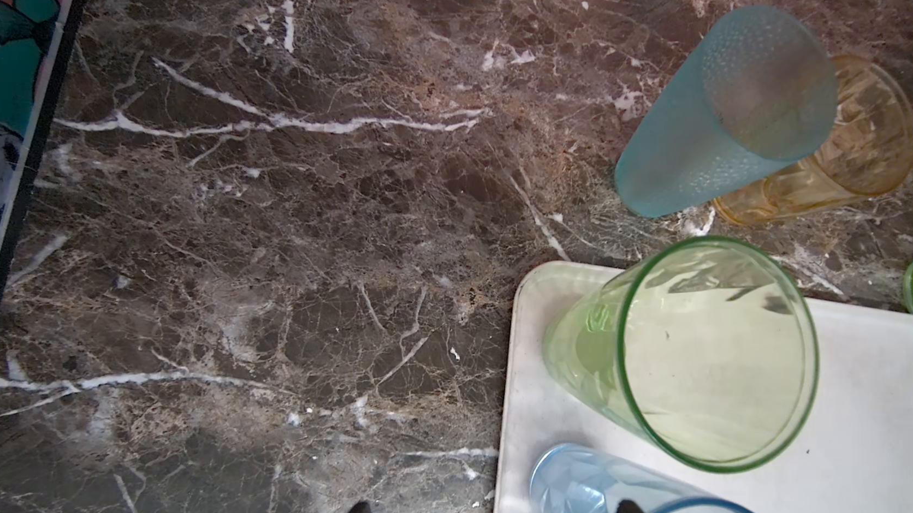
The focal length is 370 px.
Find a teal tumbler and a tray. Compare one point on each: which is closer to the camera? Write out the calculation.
Teal tumbler: pixel (732, 75), depth ≈ 18.6 cm
Tray: pixel (859, 495), depth ≈ 29.8 cm
Depths: 18.6 < 29.8
Answer: teal tumbler
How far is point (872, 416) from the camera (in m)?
0.306
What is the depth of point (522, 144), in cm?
29.0
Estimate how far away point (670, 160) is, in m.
0.222
